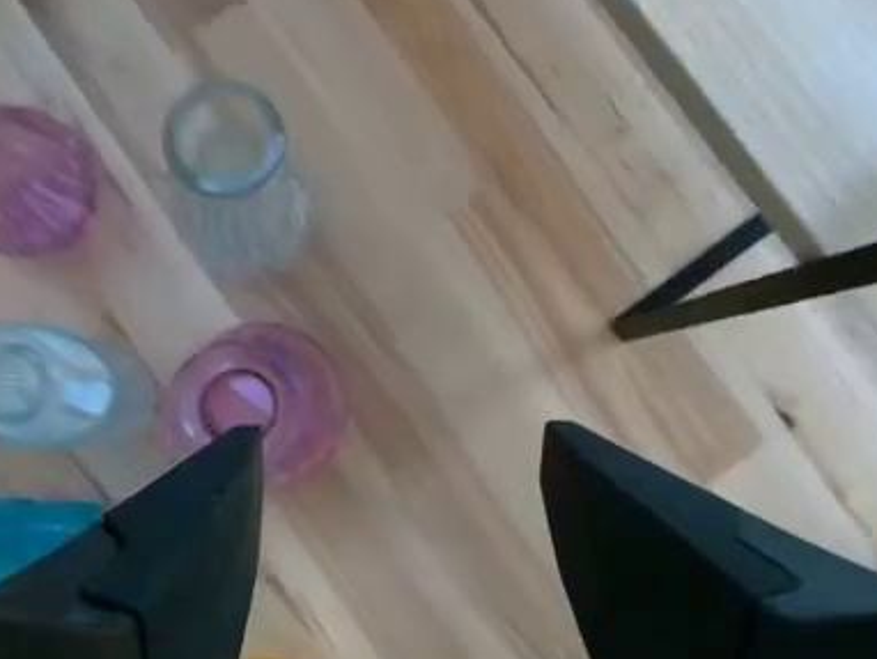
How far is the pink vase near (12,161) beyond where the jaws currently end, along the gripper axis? 6.9 in forward.
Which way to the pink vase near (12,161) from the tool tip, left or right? I'd say left.
